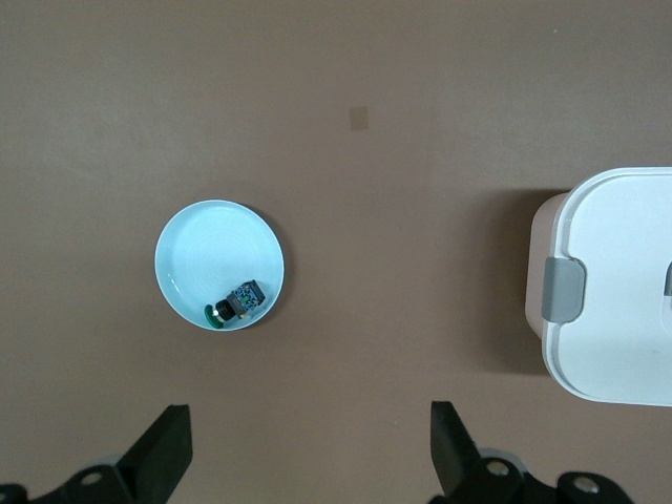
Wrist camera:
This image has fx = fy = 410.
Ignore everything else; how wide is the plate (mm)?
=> The span of the plate from edge to edge is 188 millimeters.
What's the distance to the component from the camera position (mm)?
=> The scene depth at the component is 558 millimeters.
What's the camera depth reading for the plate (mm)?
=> The camera sees the plate at a depth of 586 millimeters.
